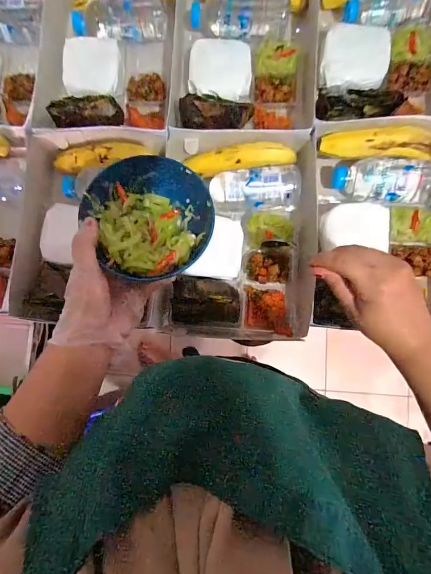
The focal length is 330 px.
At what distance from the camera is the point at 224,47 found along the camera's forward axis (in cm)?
51.2

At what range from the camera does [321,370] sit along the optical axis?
1.246 meters

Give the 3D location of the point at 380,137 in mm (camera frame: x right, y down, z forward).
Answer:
(221, -200, 463)

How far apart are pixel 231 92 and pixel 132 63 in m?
0.189

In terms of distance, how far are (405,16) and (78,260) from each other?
1.988 ft

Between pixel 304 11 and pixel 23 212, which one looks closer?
pixel 23 212

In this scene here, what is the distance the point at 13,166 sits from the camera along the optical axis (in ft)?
1.666

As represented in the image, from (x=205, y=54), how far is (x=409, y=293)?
454mm

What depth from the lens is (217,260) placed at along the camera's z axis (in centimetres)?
80.1

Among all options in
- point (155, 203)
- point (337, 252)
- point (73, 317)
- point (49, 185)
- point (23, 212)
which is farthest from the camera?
point (49, 185)

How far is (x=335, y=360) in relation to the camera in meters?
1.231

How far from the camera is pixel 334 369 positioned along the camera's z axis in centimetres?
122.7

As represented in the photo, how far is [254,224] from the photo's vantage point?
489 mm

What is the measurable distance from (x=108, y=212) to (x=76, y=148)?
0.215 metres

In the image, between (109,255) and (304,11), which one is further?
(304,11)

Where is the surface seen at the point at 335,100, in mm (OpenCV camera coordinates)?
(165, -257, 473)

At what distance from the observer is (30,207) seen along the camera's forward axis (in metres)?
0.468

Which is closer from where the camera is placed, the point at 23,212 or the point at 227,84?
the point at 23,212

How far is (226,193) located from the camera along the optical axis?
0.519m

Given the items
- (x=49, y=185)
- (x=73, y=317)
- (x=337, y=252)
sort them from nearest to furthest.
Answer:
(x=73, y=317) < (x=337, y=252) < (x=49, y=185)

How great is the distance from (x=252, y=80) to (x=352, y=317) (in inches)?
15.75

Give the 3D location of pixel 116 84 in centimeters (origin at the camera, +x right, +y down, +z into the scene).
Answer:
(-16.2, -32.7, 53.3)

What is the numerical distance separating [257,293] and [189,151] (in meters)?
0.233
